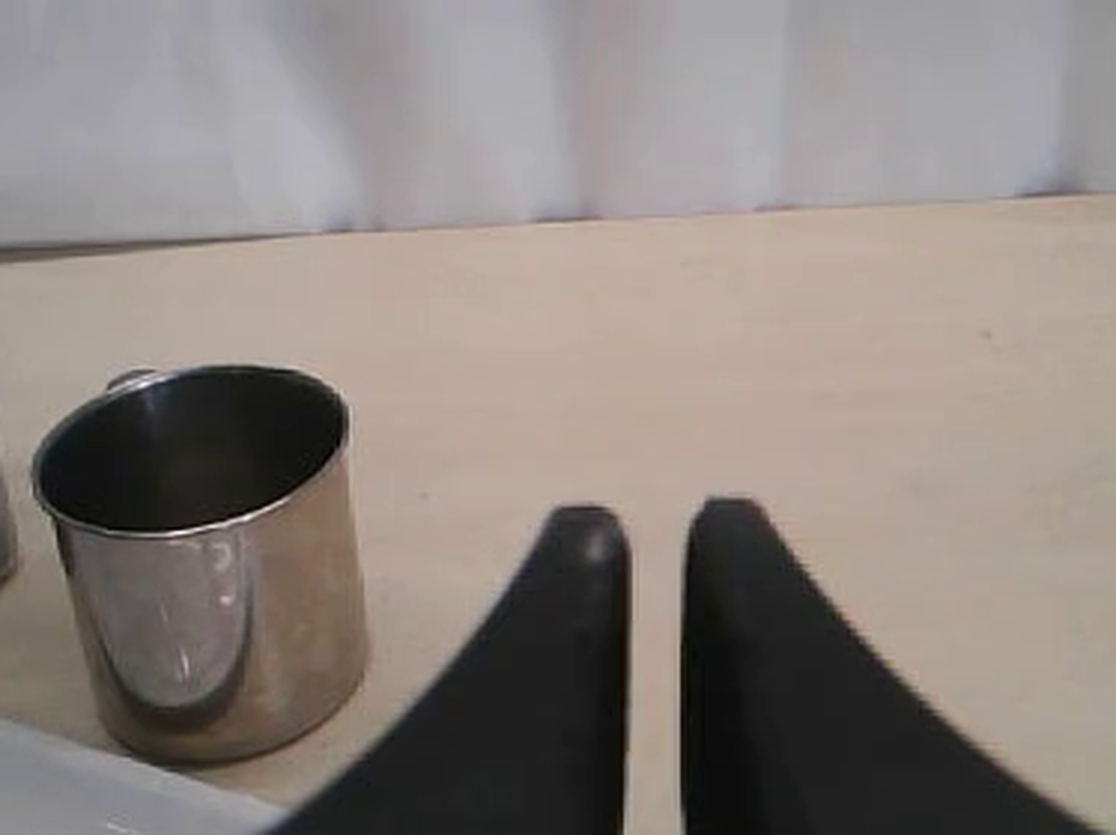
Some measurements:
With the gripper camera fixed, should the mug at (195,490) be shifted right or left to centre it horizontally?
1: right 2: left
1
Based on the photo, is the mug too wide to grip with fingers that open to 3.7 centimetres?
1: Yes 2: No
1
